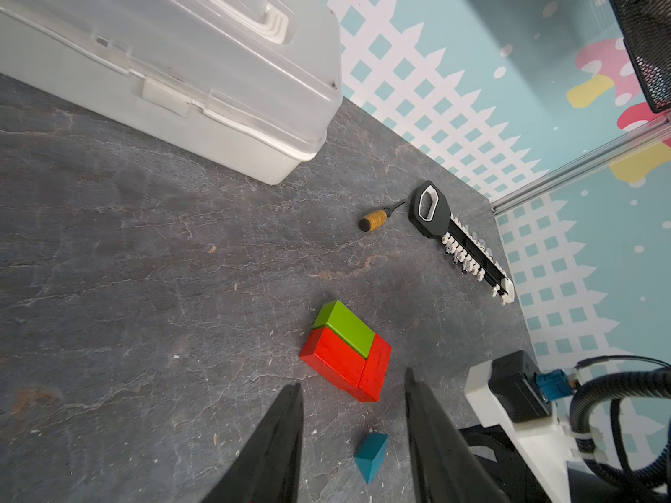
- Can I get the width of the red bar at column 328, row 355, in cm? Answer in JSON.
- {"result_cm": 3.7}
